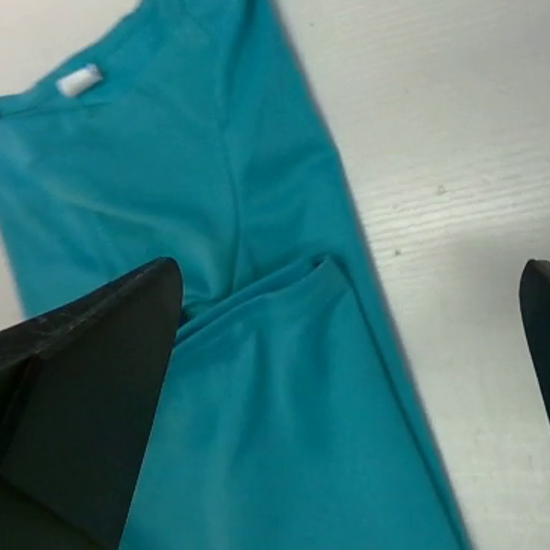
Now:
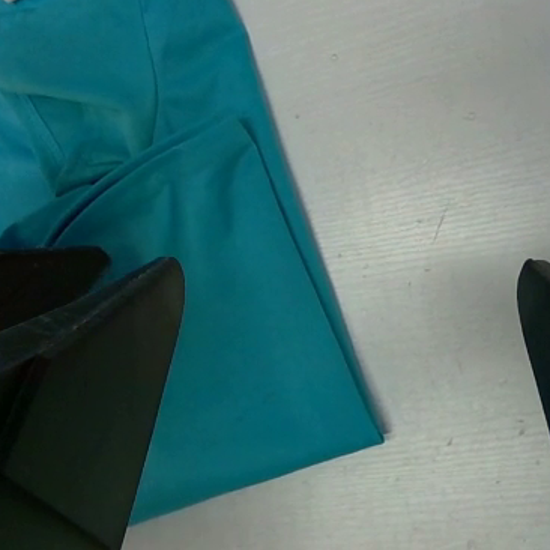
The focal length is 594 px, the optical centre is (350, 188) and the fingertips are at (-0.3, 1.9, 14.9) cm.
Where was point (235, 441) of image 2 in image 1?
out of view
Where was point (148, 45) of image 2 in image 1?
[227, 165]
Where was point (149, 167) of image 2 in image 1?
[234, 315]
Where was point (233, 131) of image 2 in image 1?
[328, 277]
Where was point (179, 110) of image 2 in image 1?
[263, 239]
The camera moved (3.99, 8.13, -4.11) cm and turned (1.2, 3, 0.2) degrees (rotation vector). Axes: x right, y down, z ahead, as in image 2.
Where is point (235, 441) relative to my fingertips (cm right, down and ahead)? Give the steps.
Same point in image 1: out of view, so can't triangulate
Depth ≈ 33.1 cm
Right of the camera = (x - centre x) * depth / focal length = (235 - 350) * 33.1 / 594 = -6.4 cm
Down from the camera = (y - centre y) * depth / focal length = (441 - 188) * 33.1 / 594 = 14.1 cm
Offset = (right, down, depth) - fingertips = (-6.4, 14.1, 33.1) - (-0.3, 1.9, 14.9) = (-6.1, 12.2, 18.2) cm
Would the fingertips close on that exact spot? no
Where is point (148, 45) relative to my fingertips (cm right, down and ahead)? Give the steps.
Same point in image 1: (227, 165)
Lens distortion: small
Corrected for the turn = (227, 165) rotated by (-1.2, -3, -0.2) degrees = (194, 178)
Parallax in y = 178 - 45 = 133 px
Pixels from centre = 178 - 188 = -10 px
Depth = (focal length * move down - pixels from centre * move ahead) / parallax = (594 * 8.13 - (-10) * (-4.11)) / 133 = (4829.22 - 41.1) / 133 = 4788.12 / 133 = 36.0 cm
Right of the camera = (x - centre x) * depth / focal length = (148 - 350) * 36.0 / 594 = -12.2 cm
Down from the camera = (y - centre y) * depth / focal length = (45 - 188) * 36.0 / 594 = -8.7 cm
Offset = (right, down, depth) - fingertips = (-12.2, -8.7, 36.0) - (-0.3, 1.9, 14.9) = (-11.9, -10.6, 21.1) cm
Would the fingertips close on that exact spot? no
